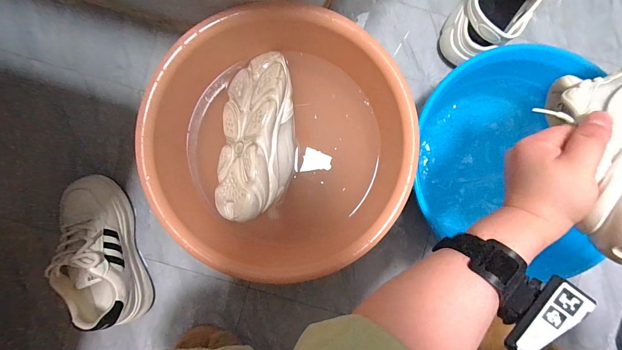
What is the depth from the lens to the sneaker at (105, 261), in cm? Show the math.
Opposite edges: (99, 174), (99, 329)
Real size parallel to the image plane ≈ 26.0 cm
Apparent size = 329 - 174 = 155 px
Focal length ≈ 280 px
Depth = focal length · real size / apparent size = 280 · 26.0 / 155 = 47.0 cm
